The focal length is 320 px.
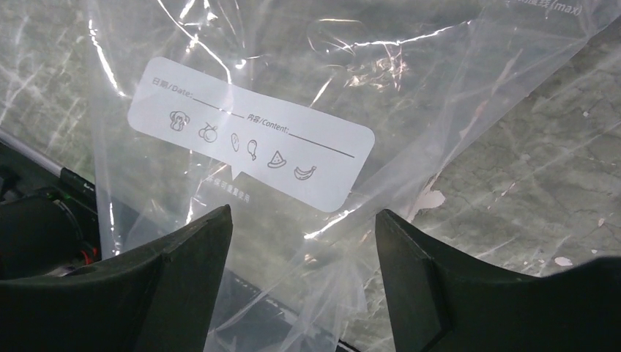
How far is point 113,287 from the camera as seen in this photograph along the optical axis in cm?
6.2

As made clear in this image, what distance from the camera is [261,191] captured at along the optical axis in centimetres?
21.8

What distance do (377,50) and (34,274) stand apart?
0.940ft

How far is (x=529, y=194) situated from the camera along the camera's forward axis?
0.564ft

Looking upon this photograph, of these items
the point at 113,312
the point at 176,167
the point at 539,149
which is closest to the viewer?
the point at 113,312

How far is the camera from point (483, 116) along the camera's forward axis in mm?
168

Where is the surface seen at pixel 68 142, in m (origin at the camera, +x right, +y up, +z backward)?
(-0.202, 0.026, -0.256)

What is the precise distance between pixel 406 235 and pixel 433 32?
11.5cm

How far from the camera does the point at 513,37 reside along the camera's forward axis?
0.154 m

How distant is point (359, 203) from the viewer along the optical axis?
201 millimetres

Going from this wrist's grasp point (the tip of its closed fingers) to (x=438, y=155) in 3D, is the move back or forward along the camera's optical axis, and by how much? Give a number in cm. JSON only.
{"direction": "forward", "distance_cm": 3.0}

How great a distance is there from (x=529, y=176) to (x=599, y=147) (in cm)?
3.3

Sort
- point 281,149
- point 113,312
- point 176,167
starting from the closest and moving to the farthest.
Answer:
point 113,312 < point 281,149 < point 176,167

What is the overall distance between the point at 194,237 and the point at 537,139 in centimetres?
17.0

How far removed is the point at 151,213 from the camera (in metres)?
0.252

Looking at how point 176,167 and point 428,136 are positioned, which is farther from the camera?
point 176,167

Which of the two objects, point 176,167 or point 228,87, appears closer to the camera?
point 228,87

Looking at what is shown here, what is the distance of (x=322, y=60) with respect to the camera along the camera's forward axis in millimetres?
182

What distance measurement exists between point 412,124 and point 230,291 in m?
0.187

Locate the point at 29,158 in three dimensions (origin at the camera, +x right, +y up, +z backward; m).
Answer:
(-0.248, 0.014, -0.272)

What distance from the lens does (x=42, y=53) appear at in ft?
0.779

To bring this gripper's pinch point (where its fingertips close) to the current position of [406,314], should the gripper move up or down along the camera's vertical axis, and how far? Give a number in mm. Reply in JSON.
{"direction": "down", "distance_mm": 24}

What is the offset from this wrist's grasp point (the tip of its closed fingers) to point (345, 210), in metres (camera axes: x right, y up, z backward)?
(0.024, -0.004, -0.055)

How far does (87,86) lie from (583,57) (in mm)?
309

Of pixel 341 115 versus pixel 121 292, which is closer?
pixel 121 292

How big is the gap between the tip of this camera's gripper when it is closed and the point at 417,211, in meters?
0.079

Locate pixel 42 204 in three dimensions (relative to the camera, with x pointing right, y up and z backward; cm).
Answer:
(-21.6, -2.4, -24.8)
